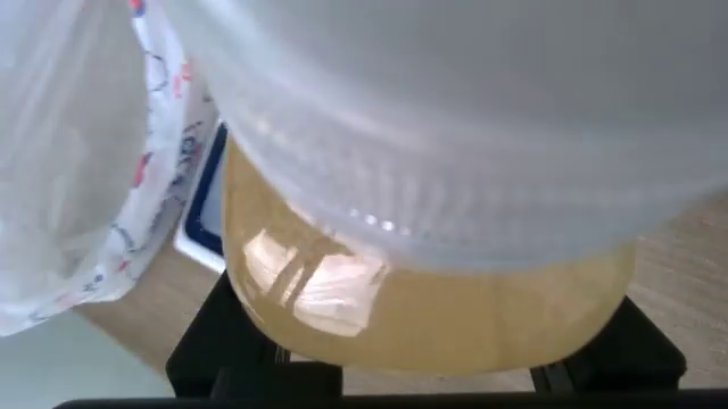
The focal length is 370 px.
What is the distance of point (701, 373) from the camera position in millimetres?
190

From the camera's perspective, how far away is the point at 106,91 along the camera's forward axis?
0.354 m

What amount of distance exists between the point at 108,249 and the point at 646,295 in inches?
13.90

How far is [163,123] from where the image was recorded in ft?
0.922

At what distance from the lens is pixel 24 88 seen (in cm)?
31.3

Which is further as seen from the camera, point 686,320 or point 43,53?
point 43,53

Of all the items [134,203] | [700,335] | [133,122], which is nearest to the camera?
[700,335]

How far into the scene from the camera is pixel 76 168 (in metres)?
0.351

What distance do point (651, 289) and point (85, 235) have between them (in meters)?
0.420

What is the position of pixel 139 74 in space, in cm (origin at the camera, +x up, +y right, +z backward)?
(12.5, -22.0, -36.1)

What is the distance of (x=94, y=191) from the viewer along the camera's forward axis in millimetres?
338

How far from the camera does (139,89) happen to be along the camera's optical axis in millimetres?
357

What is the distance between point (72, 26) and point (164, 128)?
0.163 metres

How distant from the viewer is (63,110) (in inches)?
13.13

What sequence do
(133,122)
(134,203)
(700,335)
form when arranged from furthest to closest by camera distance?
(133,122) → (134,203) → (700,335)

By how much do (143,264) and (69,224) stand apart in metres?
0.099

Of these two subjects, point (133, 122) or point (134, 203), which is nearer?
point (134, 203)

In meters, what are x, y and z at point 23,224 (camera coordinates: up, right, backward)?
(-0.020, -0.304, -0.328)

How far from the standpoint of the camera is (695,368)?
191mm

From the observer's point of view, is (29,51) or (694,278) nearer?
(694,278)

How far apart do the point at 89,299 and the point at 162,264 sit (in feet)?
0.203

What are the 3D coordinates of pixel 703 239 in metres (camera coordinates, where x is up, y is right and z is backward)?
(-0.021, 0.188, -0.205)

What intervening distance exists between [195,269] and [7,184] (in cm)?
19.7
